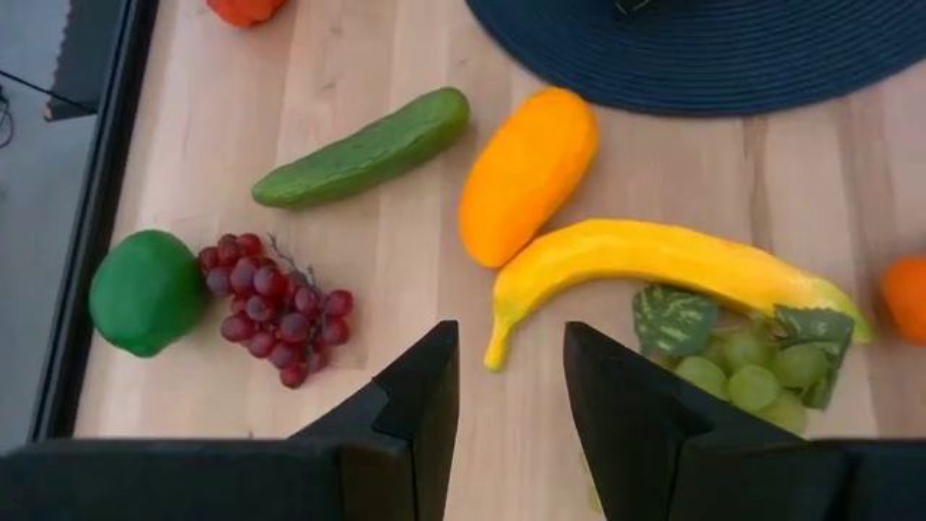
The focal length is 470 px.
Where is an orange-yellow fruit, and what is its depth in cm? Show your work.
Position in the image: (528, 172)
Edge pixels: (463, 241), (586, 105)
Apparent size = sqrt((586 - 463)^2 + (241 - 105)^2) = 183 px
True size ≈ 10.5 cm
Depth = focal length * true size / apparent size = 470 * 10.5 / 183 = 27.0 cm
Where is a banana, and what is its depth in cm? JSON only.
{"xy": [680, 261], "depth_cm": 24.1}
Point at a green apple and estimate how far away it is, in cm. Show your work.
Position in the image: (145, 290)
Edge pixels: (107, 254), (185, 333)
Apparent size = sqrt((185 - 107)^2 + (333 - 254)^2) = 111 px
True size ≈ 7.3 cm
Depth = focal length * true size / apparent size = 470 * 7.3 / 111 = 30.9 cm
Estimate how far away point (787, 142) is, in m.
0.269
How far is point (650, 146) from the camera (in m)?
0.290
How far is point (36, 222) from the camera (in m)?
1.684
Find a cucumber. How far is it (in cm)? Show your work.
Position in the image: (362, 148)
Edge pixels: (270, 206), (469, 106)
Apparent size = sqrt((469 - 270)^2 + (206 - 106)^2) = 223 px
True size ≈ 15.3 cm
Depth = focal length * true size / apparent size = 470 * 15.3 / 223 = 32.2 cm
